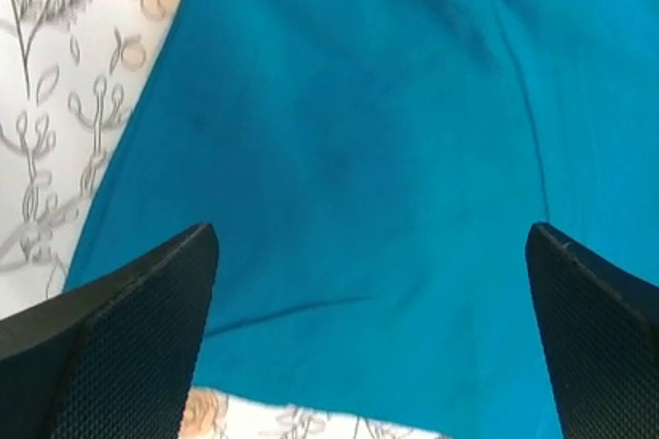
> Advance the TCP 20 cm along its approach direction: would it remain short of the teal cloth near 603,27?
No
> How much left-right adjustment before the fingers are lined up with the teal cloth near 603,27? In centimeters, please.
7.6 to the right
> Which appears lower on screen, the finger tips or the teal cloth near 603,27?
The finger tips
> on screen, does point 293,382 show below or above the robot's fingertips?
Below
